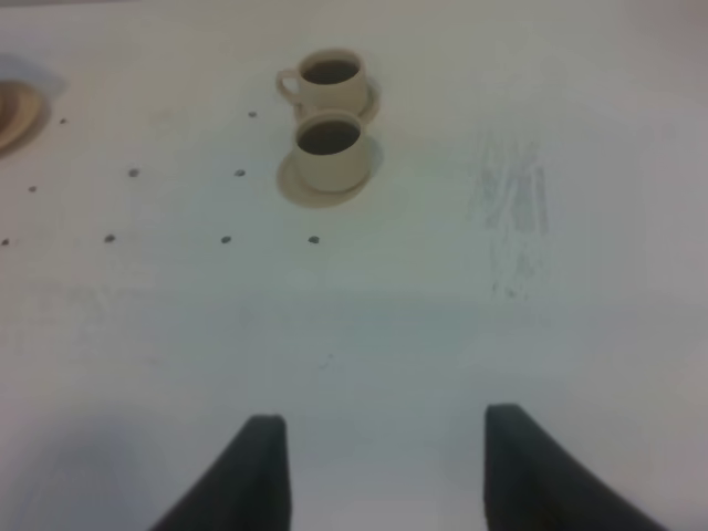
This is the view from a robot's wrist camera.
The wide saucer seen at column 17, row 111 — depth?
59.8 cm
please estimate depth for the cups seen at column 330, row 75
55.0 cm
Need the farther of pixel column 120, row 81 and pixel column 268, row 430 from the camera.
Pixel column 120, row 81
